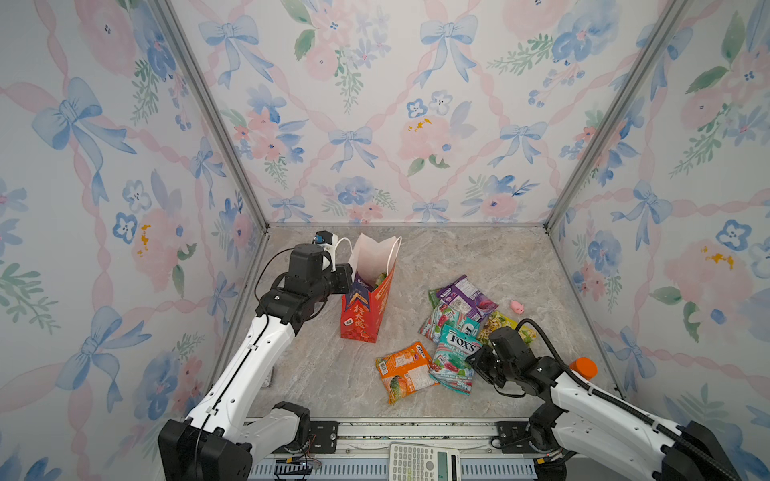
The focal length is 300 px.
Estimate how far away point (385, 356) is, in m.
0.875
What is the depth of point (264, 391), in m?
0.824
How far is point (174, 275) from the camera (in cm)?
73.4
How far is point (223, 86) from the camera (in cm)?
85.3
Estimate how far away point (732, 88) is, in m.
0.605
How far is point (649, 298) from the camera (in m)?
0.786
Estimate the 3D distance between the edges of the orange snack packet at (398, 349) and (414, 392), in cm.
12.0
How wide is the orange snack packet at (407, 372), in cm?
16.0
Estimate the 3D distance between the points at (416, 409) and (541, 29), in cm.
104.0
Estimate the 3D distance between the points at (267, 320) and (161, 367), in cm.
41.9
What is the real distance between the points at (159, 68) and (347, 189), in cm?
60.9
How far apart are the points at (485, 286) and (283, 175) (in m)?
0.826
